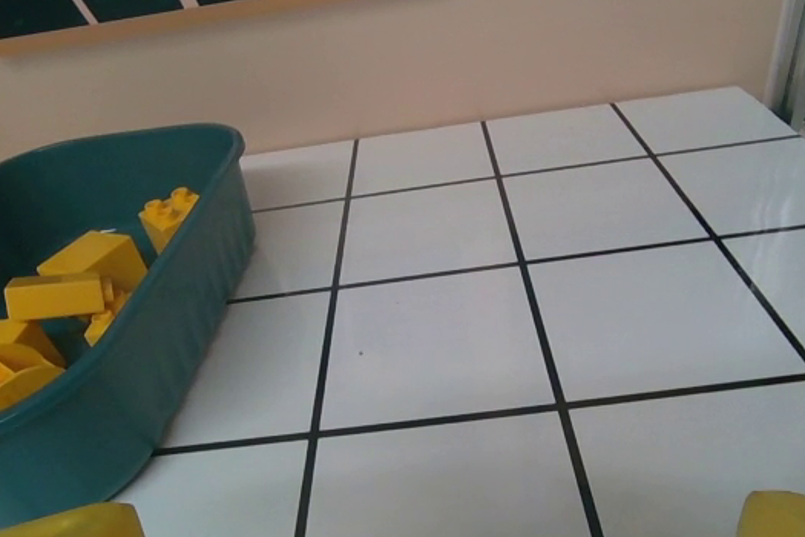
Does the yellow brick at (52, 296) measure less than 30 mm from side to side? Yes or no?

yes

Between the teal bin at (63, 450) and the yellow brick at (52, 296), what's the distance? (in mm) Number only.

107

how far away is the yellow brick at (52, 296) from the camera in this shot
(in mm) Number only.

277

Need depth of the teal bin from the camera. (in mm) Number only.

200

